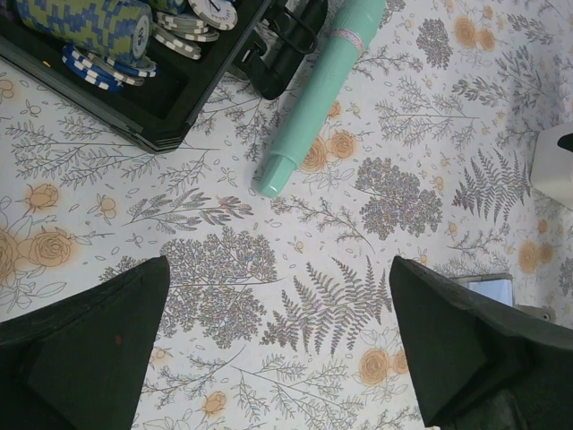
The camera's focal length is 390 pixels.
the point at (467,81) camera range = 19.3 in
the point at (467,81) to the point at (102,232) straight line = 18.1 in
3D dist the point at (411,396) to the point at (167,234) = 12.8 in
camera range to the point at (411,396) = 17.0 in
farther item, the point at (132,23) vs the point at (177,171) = the point at (177,171)
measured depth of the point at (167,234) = 12.7 in
